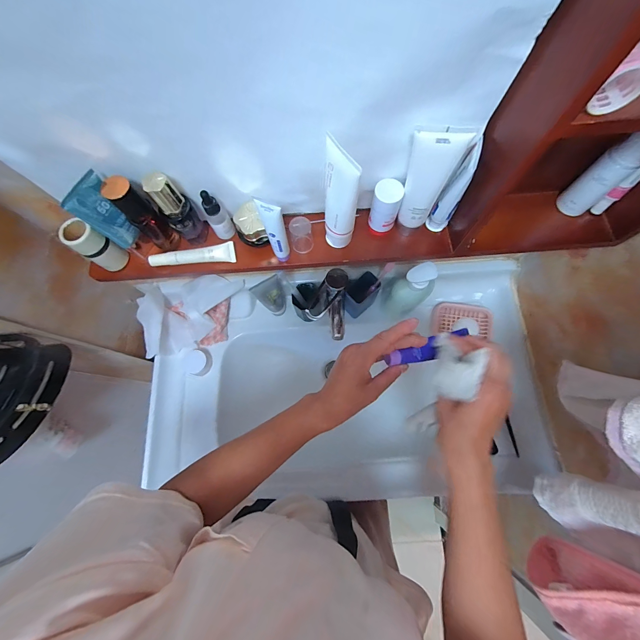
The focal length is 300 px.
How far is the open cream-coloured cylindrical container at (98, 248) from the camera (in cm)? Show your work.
Edge pixels: (61, 225), (125, 267)
Actual size ≈ 10.2 cm
Size in pixels = √((125 - 61)² + (267 - 225)²) = 77 px
Depth = focal length × actual size / size in pixels = 300 × 10.2 / 77 = 39.7 cm
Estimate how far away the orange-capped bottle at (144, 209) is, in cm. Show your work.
Edge pixels: (106, 178), (177, 247)
Actual size ≈ 12.8 cm
Size in pixels = √((177 - 106)² + (247 - 178)²) = 99 px
Depth = focal length × actual size / size in pixels = 300 × 12.8 / 99 = 38.8 cm
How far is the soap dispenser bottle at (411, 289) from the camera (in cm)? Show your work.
Edge pixels: (387, 310), (436, 267)
Actual size ≈ 12.9 cm
Size in pixels = √((436 - 387)² + (310 - 267)²) = 65 px
Depth = focal length × actual size / size in pixels = 300 × 12.9 / 65 = 59.5 cm
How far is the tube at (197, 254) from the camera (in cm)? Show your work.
Edge pixels: (148, 257), (235, 252)
Actual size ≈ 12.6 cm
Size in pixels = √((235 - 148)² + (257 - 252)²) = 87 px
Depth = focal length × actual size / size in pixels = 300 × 12.6 / 87 = 43.4 cm
